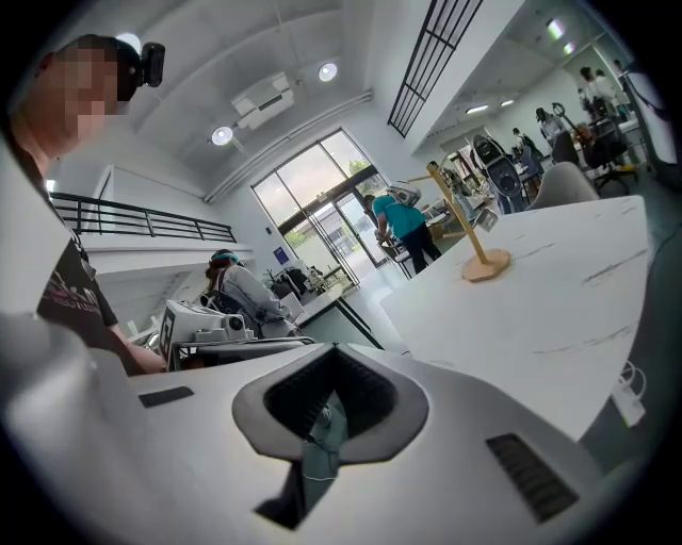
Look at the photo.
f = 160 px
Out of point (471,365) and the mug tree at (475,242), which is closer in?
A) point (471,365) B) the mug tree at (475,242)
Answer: A)
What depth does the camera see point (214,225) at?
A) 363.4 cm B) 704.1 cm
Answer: A)
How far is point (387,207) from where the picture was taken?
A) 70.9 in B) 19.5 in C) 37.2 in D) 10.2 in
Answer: A)
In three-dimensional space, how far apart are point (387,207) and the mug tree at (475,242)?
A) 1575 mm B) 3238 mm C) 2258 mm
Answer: A)
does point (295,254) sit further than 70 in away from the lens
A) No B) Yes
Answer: B)
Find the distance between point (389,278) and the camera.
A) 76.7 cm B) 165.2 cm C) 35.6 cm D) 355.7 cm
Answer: D)
